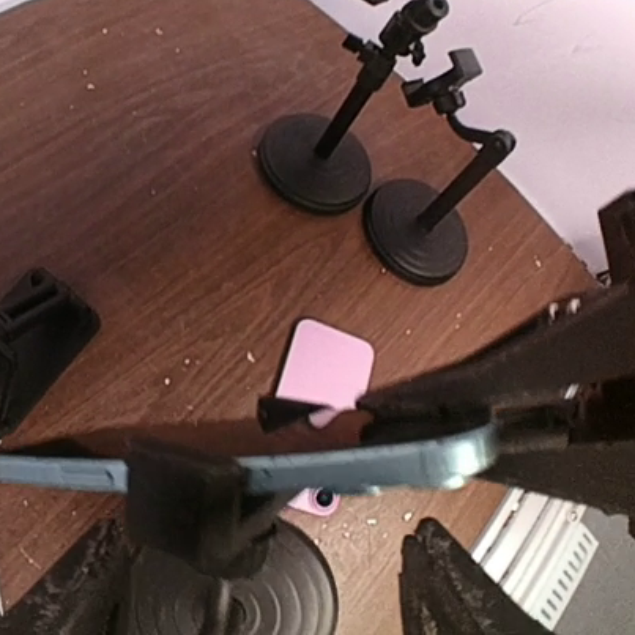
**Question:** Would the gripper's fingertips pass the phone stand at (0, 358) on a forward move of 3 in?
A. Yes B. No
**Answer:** B

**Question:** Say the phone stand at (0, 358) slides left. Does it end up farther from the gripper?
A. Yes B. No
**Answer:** A

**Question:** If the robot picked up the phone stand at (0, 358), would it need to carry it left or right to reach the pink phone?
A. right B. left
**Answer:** A

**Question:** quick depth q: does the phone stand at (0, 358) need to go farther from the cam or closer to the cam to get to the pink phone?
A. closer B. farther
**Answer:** B

